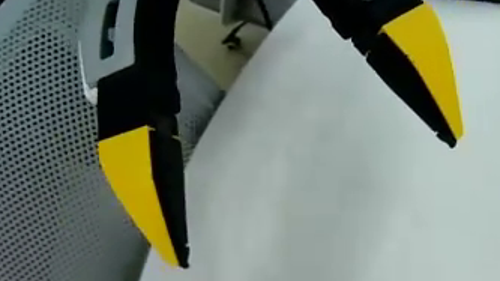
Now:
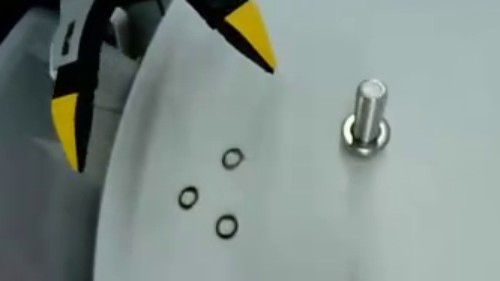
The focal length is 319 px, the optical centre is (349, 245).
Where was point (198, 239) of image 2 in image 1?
out of view
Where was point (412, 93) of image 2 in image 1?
out of view
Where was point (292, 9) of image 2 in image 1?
[485, 110]
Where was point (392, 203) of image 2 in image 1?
out of view
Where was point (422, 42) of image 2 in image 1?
out of view
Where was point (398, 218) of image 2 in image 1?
out of view
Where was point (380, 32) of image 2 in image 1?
out of view
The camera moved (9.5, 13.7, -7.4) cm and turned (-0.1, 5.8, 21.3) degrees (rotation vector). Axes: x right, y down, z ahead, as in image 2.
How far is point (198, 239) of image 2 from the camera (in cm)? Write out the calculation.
In image 1: out of view, so can't triangulate
Estimated depth ≈ 21.6 cm
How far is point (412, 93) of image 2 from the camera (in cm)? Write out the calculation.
In image 1: out of view, so can't triangulate
Estimated depth ≈ 25.0 cm
